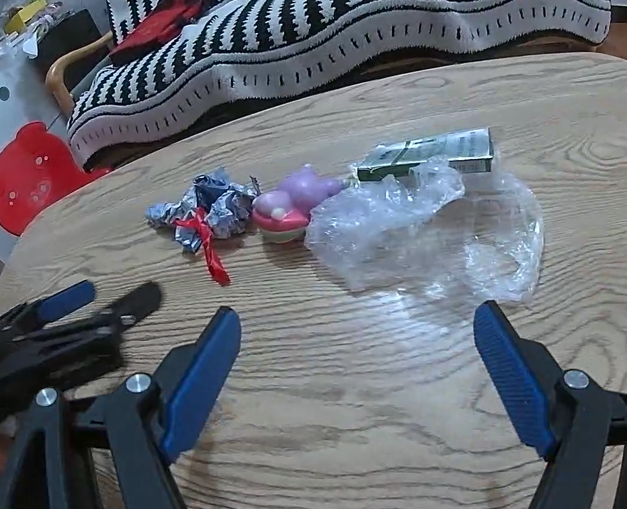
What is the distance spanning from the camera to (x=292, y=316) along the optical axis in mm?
260

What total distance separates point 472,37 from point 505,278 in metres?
0.69

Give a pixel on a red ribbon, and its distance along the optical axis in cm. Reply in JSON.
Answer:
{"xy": [211, 253], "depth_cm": 30.4}

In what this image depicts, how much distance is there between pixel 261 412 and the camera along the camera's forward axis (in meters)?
0.23

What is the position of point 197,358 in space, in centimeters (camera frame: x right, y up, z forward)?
(-3.4, -3.0, 9.6)

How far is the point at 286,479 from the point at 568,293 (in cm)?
22.0

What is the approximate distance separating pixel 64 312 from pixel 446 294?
0.29 metres

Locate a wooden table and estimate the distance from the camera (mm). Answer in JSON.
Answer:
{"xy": [618, 244], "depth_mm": 190}

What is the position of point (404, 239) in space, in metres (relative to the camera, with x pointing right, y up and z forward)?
(0.067, 0.011, 0.255)

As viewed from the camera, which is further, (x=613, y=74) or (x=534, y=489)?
(x=613, y=74)

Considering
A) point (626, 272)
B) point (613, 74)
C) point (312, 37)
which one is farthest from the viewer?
point (312, 37)

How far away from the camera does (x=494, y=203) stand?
0.826 ft

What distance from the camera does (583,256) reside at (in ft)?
0.65

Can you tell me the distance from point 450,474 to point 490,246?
0.522 ft

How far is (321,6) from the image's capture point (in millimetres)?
655

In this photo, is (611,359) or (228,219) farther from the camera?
(228,219)

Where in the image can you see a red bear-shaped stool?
(28,174)

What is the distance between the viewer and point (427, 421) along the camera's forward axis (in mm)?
186

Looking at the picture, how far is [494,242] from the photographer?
9.21 inches

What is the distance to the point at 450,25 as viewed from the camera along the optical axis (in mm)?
615
